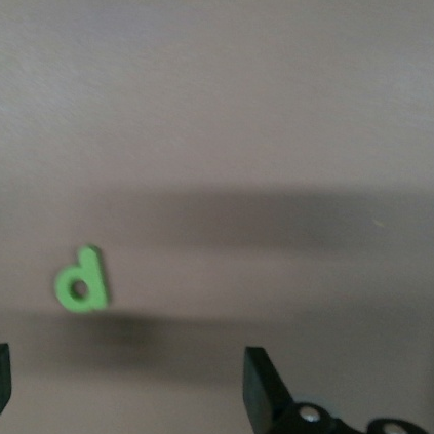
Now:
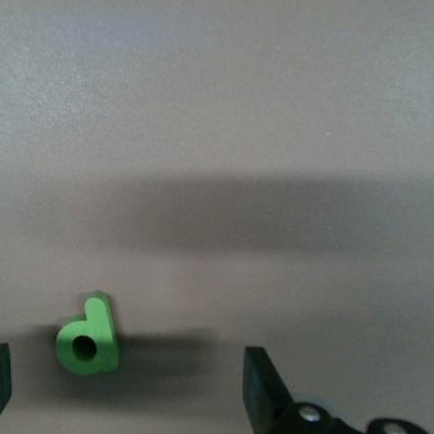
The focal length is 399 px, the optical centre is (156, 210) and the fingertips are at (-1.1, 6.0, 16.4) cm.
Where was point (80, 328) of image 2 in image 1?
[74, 272]
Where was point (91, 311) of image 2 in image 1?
[84, 258]
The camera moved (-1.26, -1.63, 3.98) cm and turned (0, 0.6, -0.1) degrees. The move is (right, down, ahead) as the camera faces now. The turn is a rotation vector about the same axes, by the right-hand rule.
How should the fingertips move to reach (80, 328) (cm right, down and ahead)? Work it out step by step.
In image 1: (74, 272)
Lens distortion: small
With the camera's turn undone = (74, 272) rotated by (0, -0.6, 0.1) degrees = (70, 272)
Disparity in y = 272 − 328 = -56 px
Pixels from centre = 272 − 210 = 62 px
Depth = (focal length × move down − pixels from centre × move ahead) / disparity = (399 × (-1.63) − 62 × 3.98) / (-56) = (-650.37 − 246.76) / (-56) = -897.13 / (-56) = 16.0 cm
Right of the camera = (x − centre x) × depth / focal length = (80 − 156) × 16.0 / 399 = -3.0 cm
Down from the camera = (y − centre y) × depth / focal length = (328 − 210) × 16.0 / 399 = 4.7 cm
From the fingertips = (right, down, depth) − fingertips = (-3.0, 4.7, 16.0) − (-1.1, 6.0, 16.4) = (-1.9, -1.3, -0.4) cm
Would the fingertips close on that exact spot? maybe
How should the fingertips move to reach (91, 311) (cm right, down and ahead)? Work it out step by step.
In image 1: (84, 258)
Lens distortion: small
With the camera's turn undone = (84, 258) rotated by (0, -0.6, 0.1) degrees = (80, 258)
Disparity in y = 258 − 311 = -53 px
Pixels from centre = 258 − 210 = 48 px
Depth = (focal length × move down − pixels from centre × move ahead) / disparity = (399 × (-1.63) − 48 × 3.98) / (-53) = (-650.37 − 191.04) / (-53) = -841.41 / (-53) = 15.9 cm
Right of the camera = (x − centre x) × depth / focal length = (91 − 156) × 15.9 / 399 = -2.6 cm
Down from the camera = (y − centre y) × depth / focal length = (311 − 210) × 15.9 / 399 = 4.0 cm
From the fingertips = (right, down, depth) − fingertips = (-2.6, 4.0, 15.9) − (-1.1, 6.0, 16.4) = (-1.5, -2.0, -0.5) cm
Would the fingertips close on that exact spot? no
